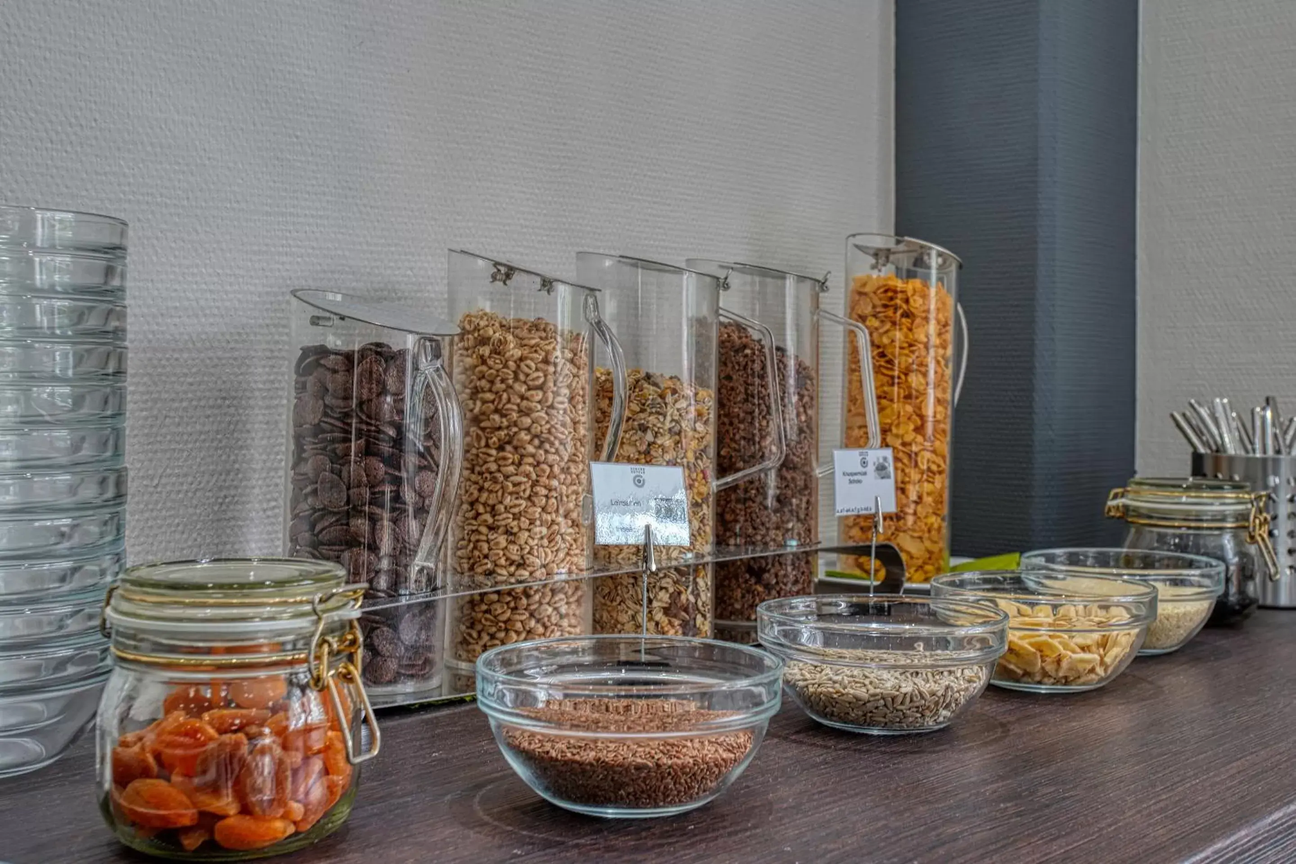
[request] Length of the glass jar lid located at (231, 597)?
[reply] That's around 13 cm.
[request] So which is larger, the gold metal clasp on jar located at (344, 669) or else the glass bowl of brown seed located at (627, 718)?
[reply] The glass bowl of brown seed.
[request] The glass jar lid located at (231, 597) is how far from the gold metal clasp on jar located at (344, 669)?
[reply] Estimated: 7 cm.
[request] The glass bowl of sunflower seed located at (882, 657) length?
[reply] That's around 14 cm.
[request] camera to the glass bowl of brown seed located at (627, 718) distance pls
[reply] Somewhere near 102 cm.
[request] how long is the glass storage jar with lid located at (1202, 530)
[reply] About 14 cm.
